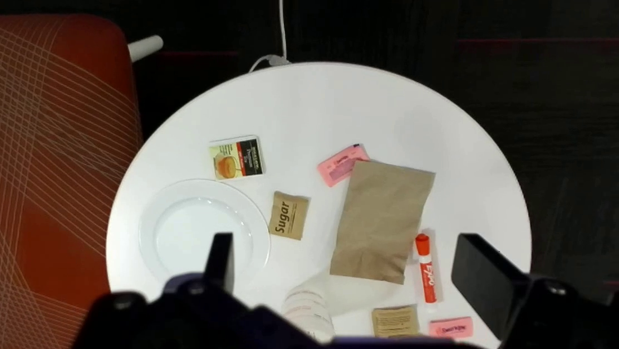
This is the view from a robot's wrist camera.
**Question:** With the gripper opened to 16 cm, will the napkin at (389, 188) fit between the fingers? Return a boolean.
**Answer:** True

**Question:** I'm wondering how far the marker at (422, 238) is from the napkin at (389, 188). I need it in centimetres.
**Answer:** 8.4

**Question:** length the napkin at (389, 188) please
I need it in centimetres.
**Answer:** 15.8

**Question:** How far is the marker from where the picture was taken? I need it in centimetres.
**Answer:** 54.7

